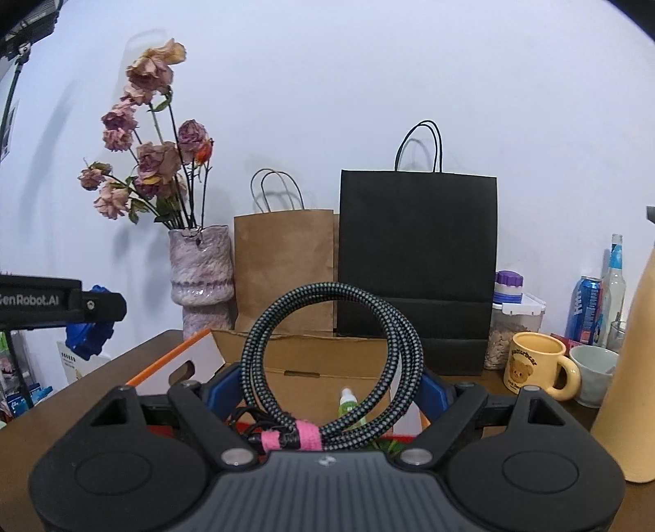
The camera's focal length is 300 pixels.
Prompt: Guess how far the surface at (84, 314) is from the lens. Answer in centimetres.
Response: I'd estimate 11.7 cm.

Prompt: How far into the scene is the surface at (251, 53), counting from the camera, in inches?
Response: Close to 20.4 in.

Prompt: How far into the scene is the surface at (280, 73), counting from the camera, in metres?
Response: 0.522 m.

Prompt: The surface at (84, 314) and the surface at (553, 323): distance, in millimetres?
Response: They're about 737 mm apart.

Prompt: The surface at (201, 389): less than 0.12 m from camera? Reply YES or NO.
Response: YES.

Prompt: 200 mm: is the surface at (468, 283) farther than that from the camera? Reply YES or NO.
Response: YES.

